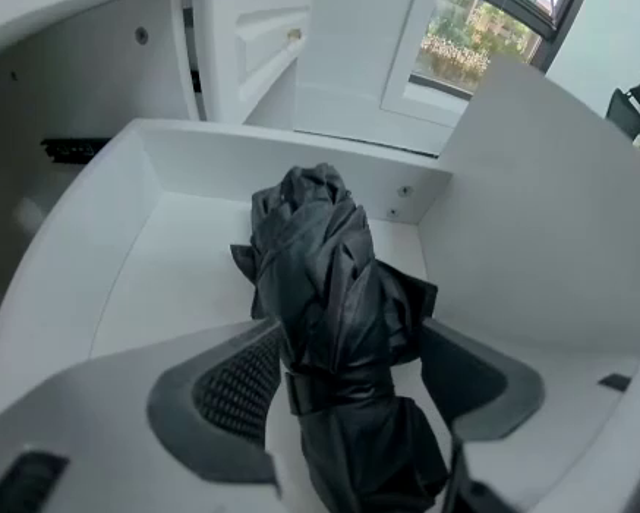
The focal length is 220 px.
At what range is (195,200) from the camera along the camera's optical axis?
21.0cm

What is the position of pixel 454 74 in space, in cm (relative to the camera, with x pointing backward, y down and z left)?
(-88.4, -107.7, -78.8)

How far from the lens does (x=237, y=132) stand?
0.157 meters

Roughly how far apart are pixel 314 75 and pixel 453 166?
0.952m

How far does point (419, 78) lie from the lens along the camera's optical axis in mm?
895

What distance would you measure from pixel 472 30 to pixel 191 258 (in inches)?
62.43

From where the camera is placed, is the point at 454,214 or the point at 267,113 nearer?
the point at 454,214

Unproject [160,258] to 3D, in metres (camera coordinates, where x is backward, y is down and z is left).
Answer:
(-0.184, 0.006, 0.144)

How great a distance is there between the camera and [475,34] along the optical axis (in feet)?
2.121

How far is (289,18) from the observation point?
0.862ft

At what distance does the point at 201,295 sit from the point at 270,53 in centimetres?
34.1

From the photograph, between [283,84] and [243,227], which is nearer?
[243,227]

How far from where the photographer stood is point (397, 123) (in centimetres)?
94.8

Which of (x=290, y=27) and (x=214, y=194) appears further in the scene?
(x=290, y=27)

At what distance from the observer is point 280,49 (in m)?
0.283

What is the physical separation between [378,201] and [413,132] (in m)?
1.068

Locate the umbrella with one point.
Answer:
[330,315]

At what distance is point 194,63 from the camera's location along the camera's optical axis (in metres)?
0.134
